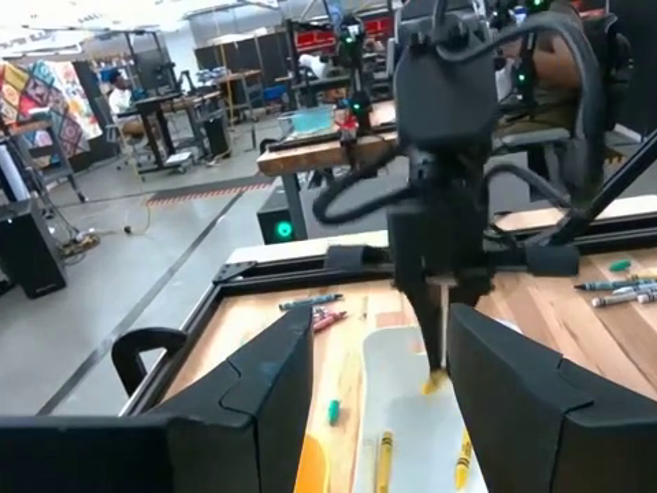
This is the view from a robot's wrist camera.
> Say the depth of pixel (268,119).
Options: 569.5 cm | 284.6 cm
569.5 cm
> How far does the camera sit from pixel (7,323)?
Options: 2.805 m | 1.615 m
2.805 m
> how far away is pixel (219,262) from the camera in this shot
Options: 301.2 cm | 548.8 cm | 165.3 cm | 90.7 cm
301.2 cm
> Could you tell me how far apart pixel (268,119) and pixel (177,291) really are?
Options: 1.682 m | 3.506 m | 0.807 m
3.506 m
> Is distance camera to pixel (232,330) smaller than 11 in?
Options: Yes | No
No
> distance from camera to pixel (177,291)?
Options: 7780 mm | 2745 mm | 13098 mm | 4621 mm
2745 mm
